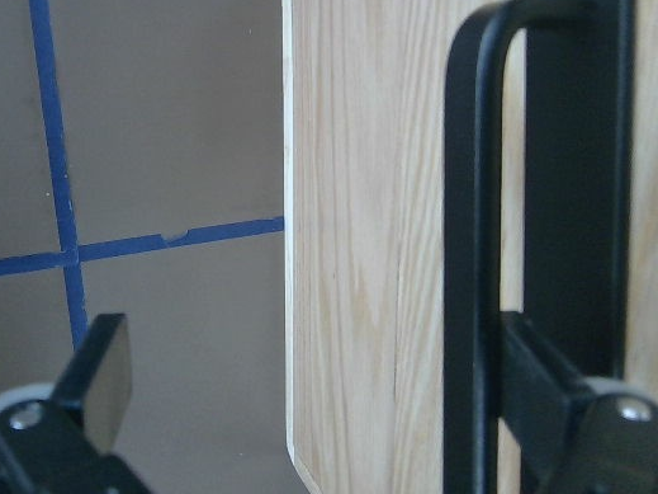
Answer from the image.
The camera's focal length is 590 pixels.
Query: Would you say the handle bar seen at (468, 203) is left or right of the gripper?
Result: right
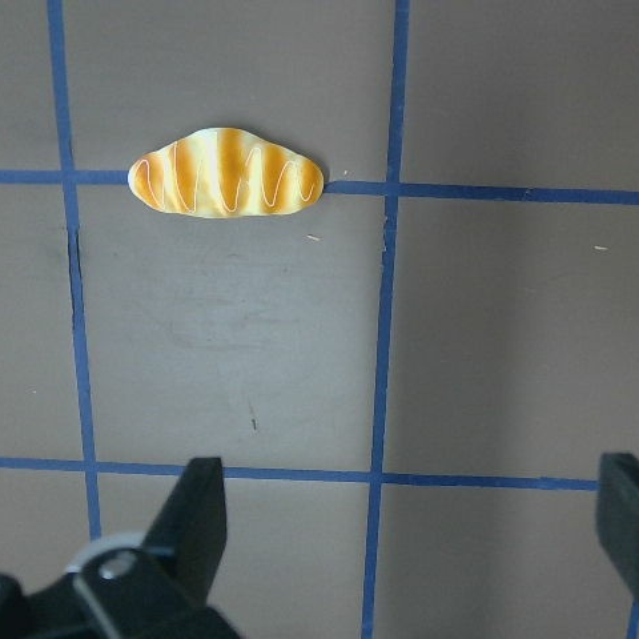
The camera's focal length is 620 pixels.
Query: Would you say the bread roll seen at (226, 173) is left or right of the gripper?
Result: left
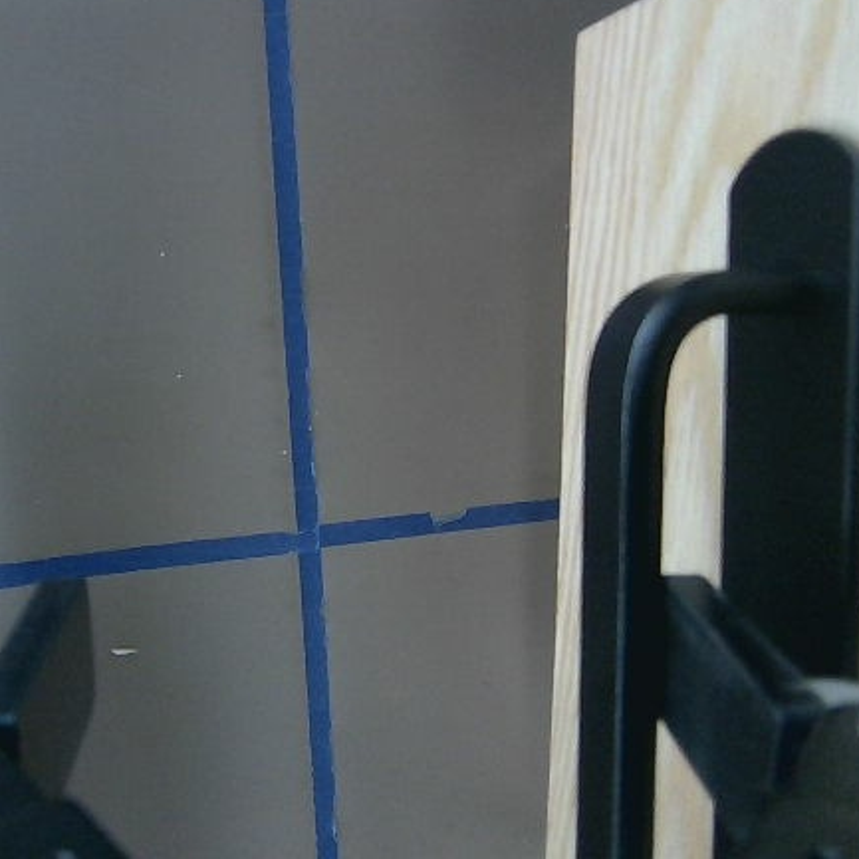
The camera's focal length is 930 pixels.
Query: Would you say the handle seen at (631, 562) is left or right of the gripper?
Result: right
